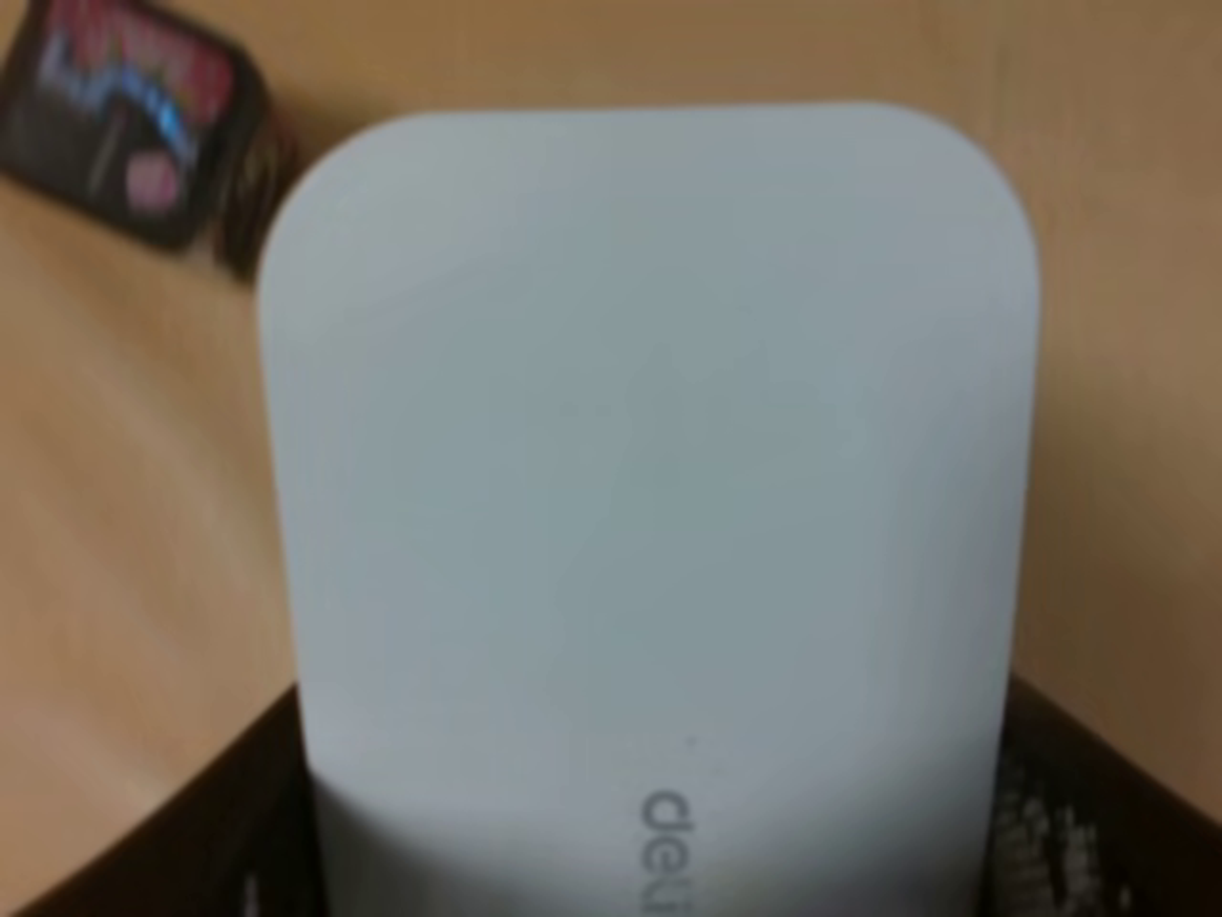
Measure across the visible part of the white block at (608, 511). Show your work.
Real size ≈ 6.1 cm
Edge pixels: (279, 511), (1022, 511)
Size in pixels = 1022 − 279 = 743 px
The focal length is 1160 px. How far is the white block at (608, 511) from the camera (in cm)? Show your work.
Depth = focal length × real size / size in pixels = 1160 × 6.1 / 743 = 9.5 cm
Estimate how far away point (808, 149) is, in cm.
8.8
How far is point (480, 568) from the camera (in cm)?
9.6
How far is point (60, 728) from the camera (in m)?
0.302
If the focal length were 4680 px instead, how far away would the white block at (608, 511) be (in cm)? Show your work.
Depth = focal length × real size / size in pixels = 4680 × 6.1 / 743 = 38.4 cm
